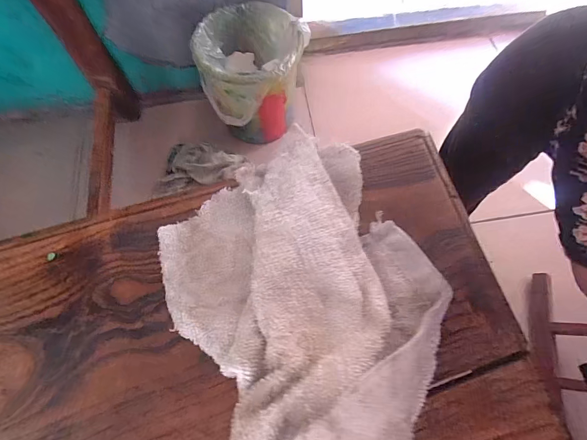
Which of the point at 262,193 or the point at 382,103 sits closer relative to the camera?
the point at 262,193

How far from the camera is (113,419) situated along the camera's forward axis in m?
0.200

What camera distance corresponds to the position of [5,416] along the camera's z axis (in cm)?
20.2

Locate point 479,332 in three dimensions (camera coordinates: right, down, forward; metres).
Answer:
(0.121, 0.073, 0.217)

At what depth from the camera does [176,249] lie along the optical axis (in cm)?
22.6

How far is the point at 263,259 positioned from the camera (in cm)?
19.8

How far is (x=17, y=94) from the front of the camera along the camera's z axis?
2.985 feet

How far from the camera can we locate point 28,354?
0.215 m

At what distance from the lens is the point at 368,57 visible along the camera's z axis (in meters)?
1.108

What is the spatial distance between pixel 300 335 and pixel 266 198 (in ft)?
0.292

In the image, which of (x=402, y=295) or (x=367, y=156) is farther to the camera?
(x=367, y=156)

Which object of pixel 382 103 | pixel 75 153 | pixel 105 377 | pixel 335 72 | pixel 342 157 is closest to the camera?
pixel 105 377

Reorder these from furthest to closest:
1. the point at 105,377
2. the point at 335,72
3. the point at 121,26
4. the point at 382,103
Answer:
the point at 382,103 > the point at 335,72 > the point at 121,26 > the point at 105,377

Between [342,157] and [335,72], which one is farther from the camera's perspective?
[335,72]

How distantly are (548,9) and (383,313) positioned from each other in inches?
53.52

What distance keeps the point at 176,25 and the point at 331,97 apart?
0.565 meters

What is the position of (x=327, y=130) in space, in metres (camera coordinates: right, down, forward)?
(0.130, -0.342, 1.264)

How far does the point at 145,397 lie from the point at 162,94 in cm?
91.2

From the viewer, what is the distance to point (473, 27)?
107.9cm

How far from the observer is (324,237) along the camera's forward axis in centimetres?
20.7

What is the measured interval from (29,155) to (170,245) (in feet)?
3.163

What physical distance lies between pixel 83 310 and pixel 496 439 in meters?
0.267

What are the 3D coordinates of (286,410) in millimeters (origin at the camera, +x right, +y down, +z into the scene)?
(-3, 89, 156)
